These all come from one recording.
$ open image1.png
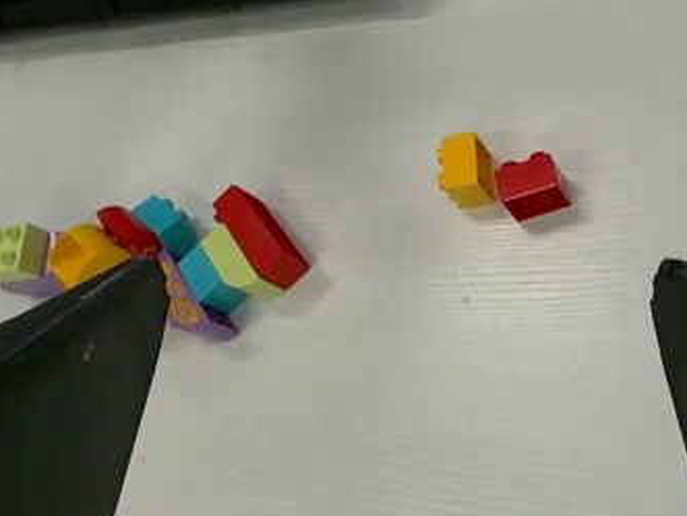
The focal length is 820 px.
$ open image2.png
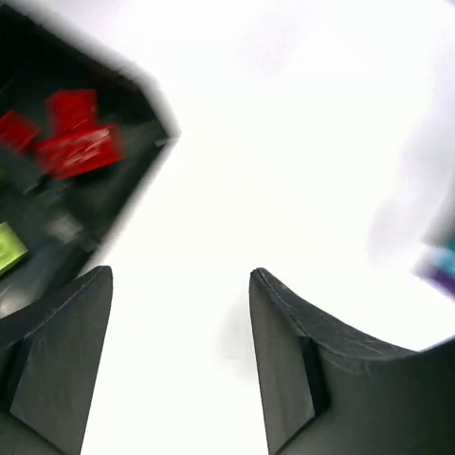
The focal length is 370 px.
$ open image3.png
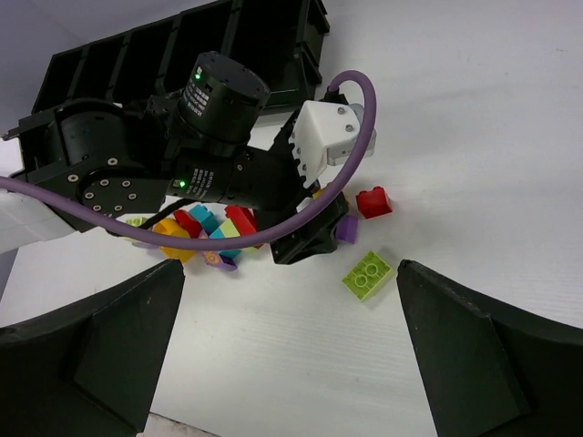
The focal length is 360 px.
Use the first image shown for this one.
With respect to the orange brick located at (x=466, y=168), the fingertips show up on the left side of the frame.
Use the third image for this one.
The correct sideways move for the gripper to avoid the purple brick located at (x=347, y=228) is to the left.
